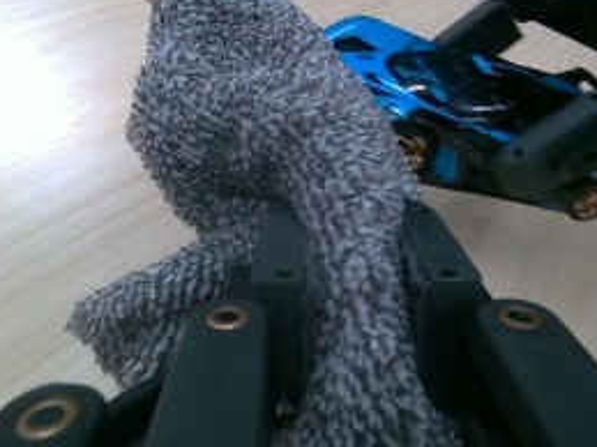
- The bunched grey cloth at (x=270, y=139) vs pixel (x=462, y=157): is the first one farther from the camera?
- no
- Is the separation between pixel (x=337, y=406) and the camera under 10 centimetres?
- yes
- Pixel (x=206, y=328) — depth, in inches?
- 2.7 inches
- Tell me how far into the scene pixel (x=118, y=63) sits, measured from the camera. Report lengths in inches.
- 11.5 inches
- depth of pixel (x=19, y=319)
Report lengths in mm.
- 182 millimetres
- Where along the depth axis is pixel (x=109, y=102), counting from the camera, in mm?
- 268 millimetres
